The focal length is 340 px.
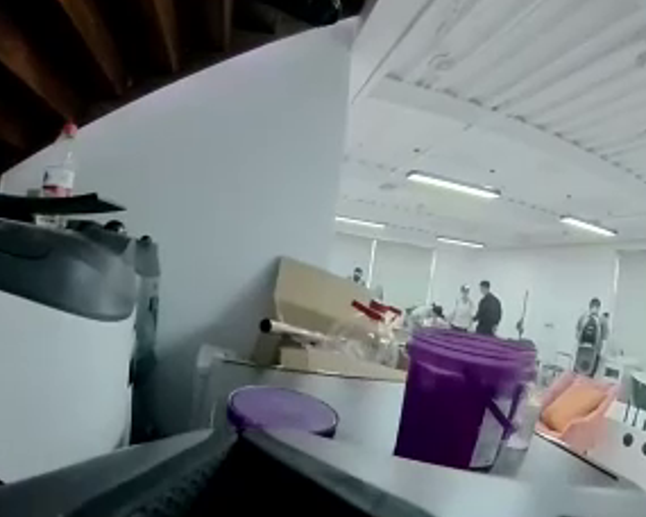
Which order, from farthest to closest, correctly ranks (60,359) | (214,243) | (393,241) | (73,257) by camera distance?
1. (393,241)
2. (214,243)
3. (73,257)
4. (60,359)

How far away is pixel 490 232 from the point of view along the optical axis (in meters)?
5.144

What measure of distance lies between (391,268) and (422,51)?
3557 millimetres

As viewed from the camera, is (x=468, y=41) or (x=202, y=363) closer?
(x=202, y=363)

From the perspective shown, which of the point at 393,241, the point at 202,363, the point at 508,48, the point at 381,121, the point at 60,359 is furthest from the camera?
the point at 393,241

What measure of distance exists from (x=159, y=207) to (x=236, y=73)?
2.543 feet

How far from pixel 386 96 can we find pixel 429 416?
101.12 inches

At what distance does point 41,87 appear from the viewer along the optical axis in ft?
3.093

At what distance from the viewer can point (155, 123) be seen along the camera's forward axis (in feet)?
4.684

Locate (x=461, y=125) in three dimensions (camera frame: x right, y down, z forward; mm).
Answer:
(1174, -1081, 2774)

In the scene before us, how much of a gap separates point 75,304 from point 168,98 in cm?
145.9

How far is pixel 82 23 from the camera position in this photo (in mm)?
814

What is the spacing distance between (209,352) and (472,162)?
3.544 meters

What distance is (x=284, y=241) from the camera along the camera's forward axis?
166.8cm

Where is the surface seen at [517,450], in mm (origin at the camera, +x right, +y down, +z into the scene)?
(313, 288, 480)

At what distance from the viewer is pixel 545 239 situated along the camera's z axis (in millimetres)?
5197

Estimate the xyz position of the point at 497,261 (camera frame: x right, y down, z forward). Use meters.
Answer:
(2.907, 0.053, 5.665)

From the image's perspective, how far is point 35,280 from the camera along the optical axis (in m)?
0.290

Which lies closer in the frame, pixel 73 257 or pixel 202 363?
pixel 73 257

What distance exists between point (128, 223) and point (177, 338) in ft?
1.983

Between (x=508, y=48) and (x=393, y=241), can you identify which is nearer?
(x=508, y=48)

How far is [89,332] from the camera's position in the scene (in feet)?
1.122

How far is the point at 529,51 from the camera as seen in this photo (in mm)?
1929
